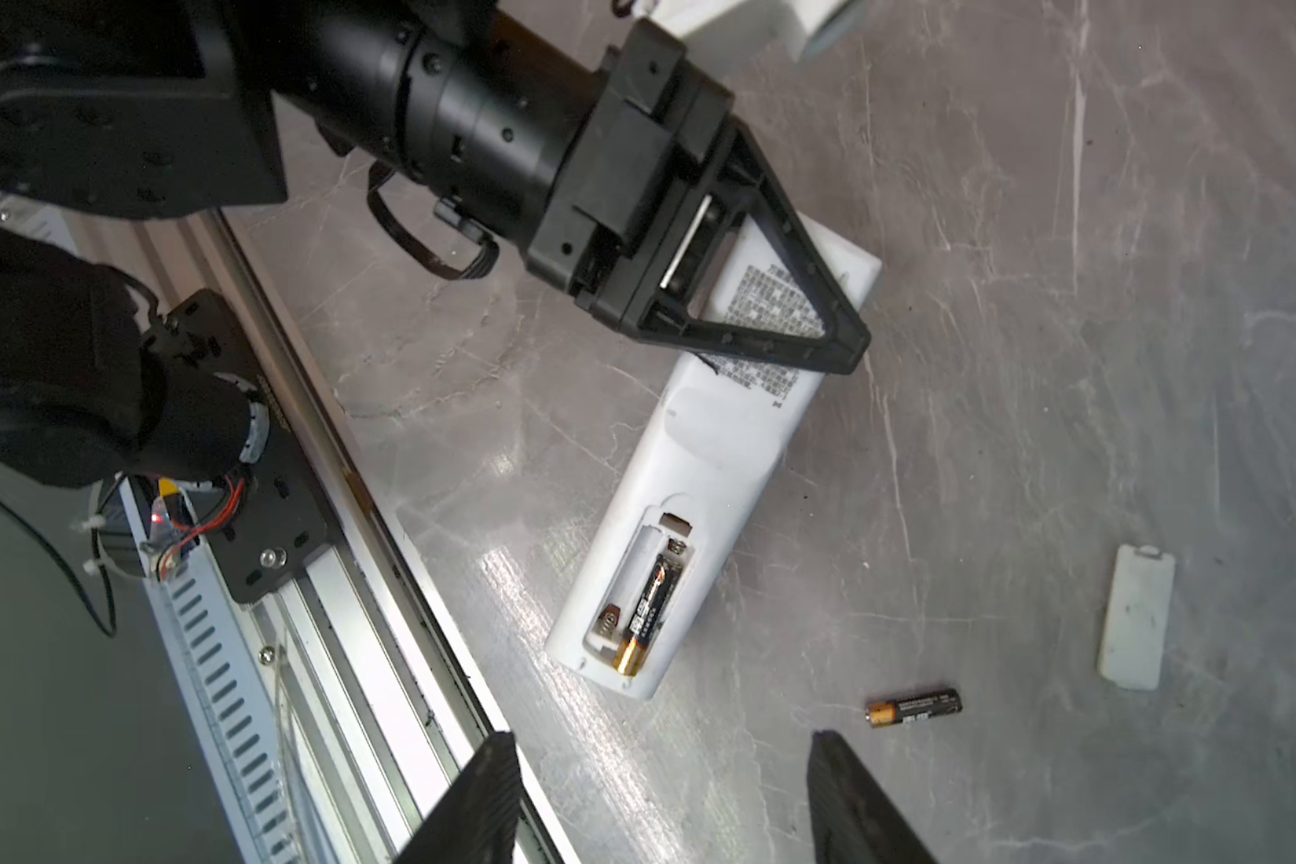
Work out how long the cover is.
[A] 5.7 inches
[B] 3.8 inches
[C] 8.7 inches
[D] 2.5 inches
D
Depth to the cover, please.
[A] 16.1 inches
[B] 9.7 inches
B
distance from camera to the loose battery?
[A] 9.9 inches
[B] 6.9 inches
[C] 4.9 inches
[D] 14.0 inches
A
what depth is the remote control at
[A] 3.6 inches
[B] 7.4 inches
B
Let me check the distance from the remote control near (712,456) to the cover near (1136,615).
[A] 17.4 inches
[B] 34.6 inches
[C] 4.4 inches
[D] 8.8 inches
D
